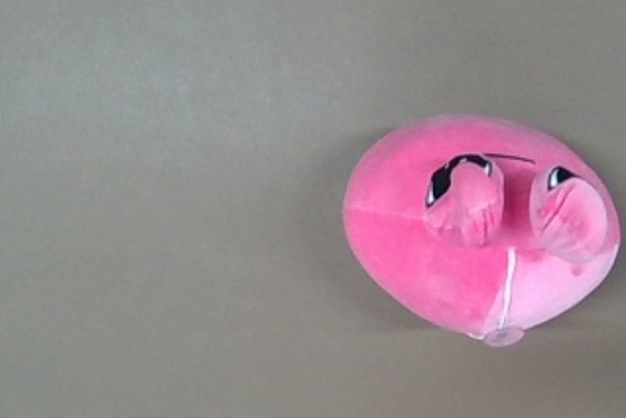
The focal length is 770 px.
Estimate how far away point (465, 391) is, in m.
0.632
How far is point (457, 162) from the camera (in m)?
0.430
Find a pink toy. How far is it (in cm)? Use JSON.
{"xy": [483, 223], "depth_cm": 41.9}
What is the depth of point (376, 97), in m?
0.587
